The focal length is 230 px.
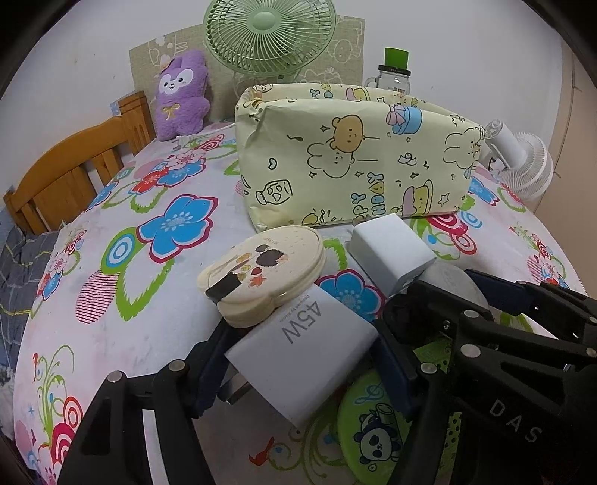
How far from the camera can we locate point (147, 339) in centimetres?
11.7

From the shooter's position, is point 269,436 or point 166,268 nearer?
point 269,436

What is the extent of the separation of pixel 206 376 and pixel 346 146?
137mm

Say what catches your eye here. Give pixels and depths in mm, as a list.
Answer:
- white charger (302, 354): 90 mm

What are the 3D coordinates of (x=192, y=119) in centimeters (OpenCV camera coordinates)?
(-23.2, -30.4, 38.4)

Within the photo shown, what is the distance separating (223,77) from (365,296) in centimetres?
57.6

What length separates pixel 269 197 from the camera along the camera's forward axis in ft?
0.48

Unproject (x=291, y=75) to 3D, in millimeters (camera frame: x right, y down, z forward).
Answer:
(-17, -364, 342)

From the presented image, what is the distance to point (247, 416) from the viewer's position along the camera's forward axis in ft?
0.30

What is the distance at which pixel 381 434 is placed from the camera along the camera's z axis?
7.8cm

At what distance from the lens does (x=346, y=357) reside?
3.50 inches

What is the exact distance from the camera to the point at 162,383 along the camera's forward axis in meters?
0.06

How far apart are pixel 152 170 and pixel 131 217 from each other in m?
0.13

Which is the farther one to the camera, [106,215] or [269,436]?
[106,215]

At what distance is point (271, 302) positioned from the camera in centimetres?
10.1

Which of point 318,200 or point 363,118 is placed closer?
point 363,118

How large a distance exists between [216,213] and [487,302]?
0.22m

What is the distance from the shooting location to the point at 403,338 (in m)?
0.11
